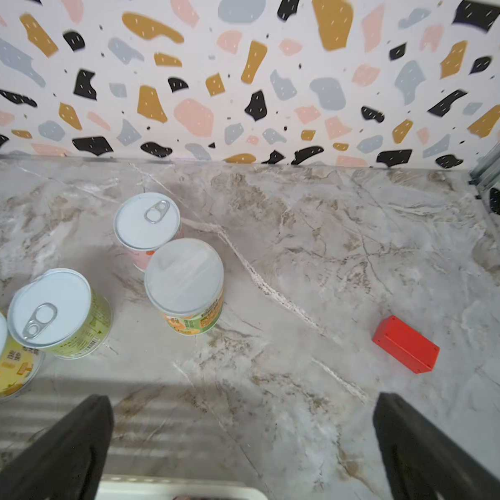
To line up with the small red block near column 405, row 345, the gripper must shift right.
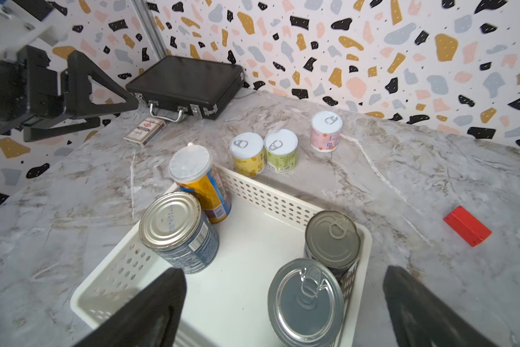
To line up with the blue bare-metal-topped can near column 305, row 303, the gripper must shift right.
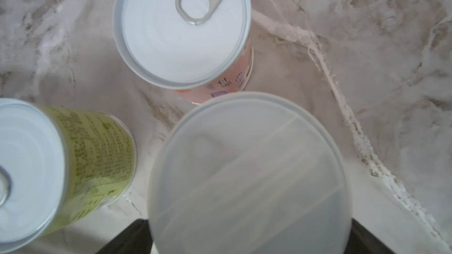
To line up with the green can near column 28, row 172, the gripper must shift left.
